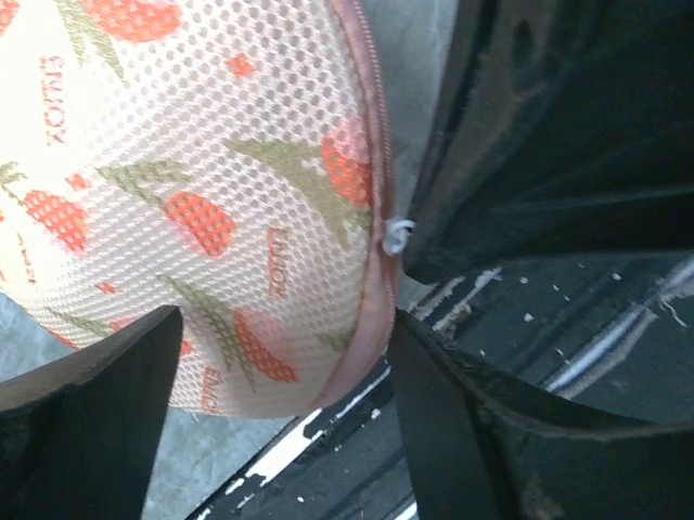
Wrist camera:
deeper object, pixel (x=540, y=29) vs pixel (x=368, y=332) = Pixel (x=368, y=332).
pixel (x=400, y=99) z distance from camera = 0.198 m.
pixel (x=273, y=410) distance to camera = 0.153 m.
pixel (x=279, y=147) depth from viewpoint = 0.115 m.
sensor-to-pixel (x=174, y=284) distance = 0.138 m.
